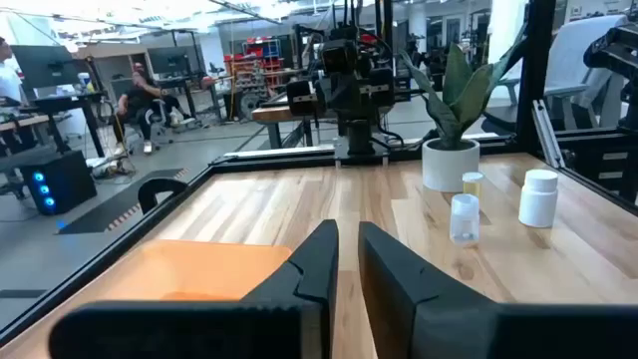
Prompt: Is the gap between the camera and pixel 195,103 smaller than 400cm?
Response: no

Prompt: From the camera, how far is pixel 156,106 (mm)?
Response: 4583mm

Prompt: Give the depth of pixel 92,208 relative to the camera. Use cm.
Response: 316.5cm

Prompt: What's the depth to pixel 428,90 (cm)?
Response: 52.4cm

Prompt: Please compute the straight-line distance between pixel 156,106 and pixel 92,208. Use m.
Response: 1.961m

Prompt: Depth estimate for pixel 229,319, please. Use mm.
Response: 35mm

